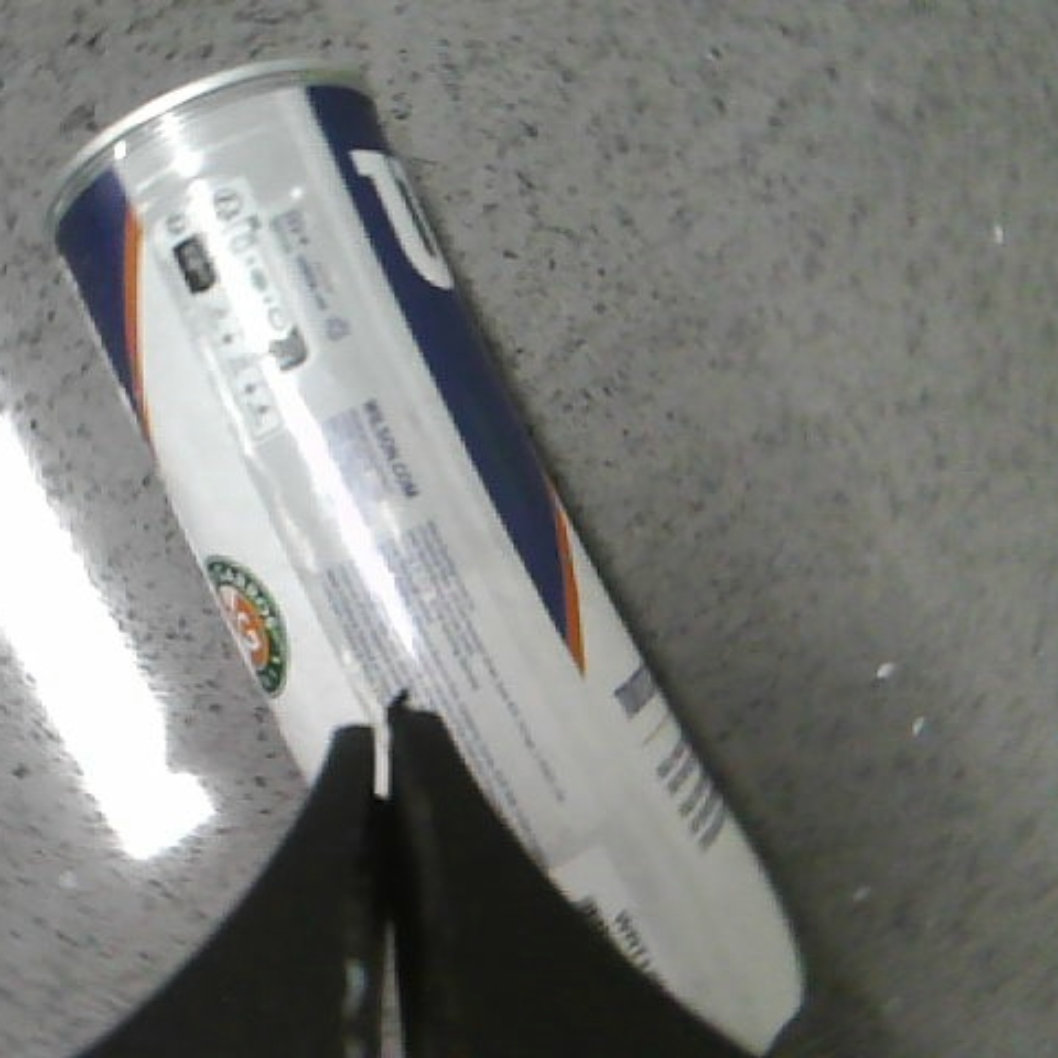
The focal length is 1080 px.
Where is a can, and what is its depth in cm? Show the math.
Location: (373, 519)
Edges: (257, 678), (567, 520)
Size in pixels = sqrt((567 - 257)^2 + (678 - 520)^2) = 348 px
Real size: about 6.7 cm
Distance = focal length * real size / size in pixels = 1080 * 6.7 / 348 = 20.8 cm
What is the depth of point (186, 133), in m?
0.196
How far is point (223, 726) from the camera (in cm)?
26.3
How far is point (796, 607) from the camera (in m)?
0.277
